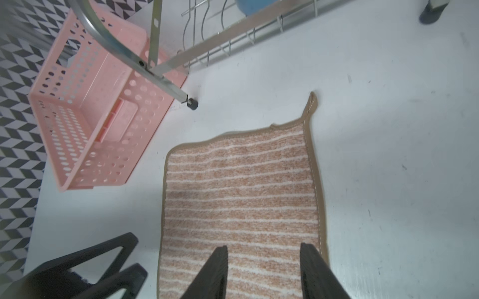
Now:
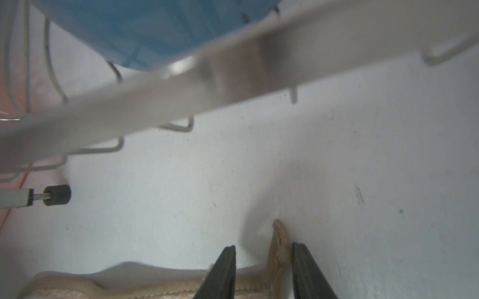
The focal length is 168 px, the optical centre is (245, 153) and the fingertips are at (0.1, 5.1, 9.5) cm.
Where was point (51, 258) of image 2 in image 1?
[185, 136]
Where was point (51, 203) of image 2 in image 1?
[190, 107]
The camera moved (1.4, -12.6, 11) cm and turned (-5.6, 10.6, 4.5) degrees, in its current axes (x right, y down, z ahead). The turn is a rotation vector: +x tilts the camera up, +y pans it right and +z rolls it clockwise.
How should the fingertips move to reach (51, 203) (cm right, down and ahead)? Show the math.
Same point in image 1: (190, 107)
Lens distortion: small, but non-square pixels can throw off triangulation
Depth by eye ≈ 13.4 cm
Right of the camera ≈ -15.6 cm
Down from the camera ≈ 3.7 cm
From the fingertips = (right, down, depth) − fingertips = (-15.6, 3.7, 13.4) − (0.1, 5.1, 9.5) = (-15.7, -1.4, 3.9) cm
Would closing now pinch that exact spot? no
